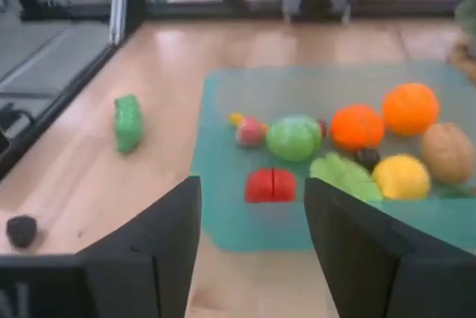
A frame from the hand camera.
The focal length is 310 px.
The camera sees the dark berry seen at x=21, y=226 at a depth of 258 mm.
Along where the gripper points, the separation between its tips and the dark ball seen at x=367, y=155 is 175 mm.
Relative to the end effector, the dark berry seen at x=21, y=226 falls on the left.
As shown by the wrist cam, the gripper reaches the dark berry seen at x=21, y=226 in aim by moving down.
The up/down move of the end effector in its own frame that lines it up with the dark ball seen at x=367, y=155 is 59 mm down.
